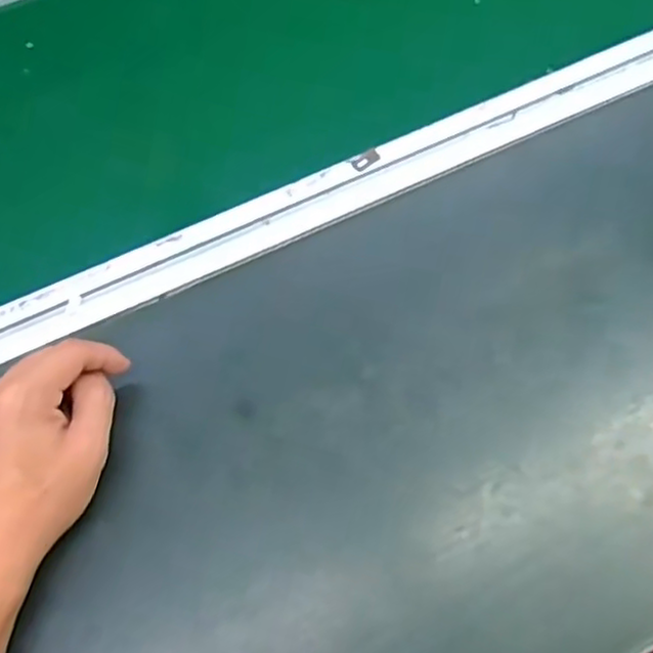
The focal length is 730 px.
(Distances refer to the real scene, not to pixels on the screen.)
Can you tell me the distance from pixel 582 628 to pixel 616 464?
0.303 ft

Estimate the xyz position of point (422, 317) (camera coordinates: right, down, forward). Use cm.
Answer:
(5.8, -0.6, 47.6)

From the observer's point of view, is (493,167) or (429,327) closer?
(429,327)

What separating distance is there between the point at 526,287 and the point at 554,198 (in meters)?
0.08

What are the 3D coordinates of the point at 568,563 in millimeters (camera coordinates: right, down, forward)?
(125, 125, 422)

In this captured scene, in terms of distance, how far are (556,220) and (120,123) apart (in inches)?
20.66

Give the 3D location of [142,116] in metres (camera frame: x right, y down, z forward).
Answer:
(-0.218, -0.250, 0.837)

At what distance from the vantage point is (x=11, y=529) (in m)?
0.35

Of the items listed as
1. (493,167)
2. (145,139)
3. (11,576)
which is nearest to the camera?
(11,576)

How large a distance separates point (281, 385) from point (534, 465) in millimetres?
149

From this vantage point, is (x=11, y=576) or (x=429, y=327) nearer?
(x=11, y=576)

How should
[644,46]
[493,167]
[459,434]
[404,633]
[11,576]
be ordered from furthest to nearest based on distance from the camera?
[644,46] → [493,167] → [459,434] → [404,633] → [11,576]

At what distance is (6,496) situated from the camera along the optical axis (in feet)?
1.16

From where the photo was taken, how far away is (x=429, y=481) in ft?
1.43

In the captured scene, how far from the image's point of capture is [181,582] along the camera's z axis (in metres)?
0.40

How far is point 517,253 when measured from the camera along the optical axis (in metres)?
0.50

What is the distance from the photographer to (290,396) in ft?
1.45

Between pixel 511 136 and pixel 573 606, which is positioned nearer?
pixel 573 606

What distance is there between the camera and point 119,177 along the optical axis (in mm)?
871

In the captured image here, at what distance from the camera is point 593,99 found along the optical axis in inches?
22.35

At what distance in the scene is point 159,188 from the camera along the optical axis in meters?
0.91

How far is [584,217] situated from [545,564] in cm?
23.2

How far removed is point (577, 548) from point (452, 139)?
28.4 cm
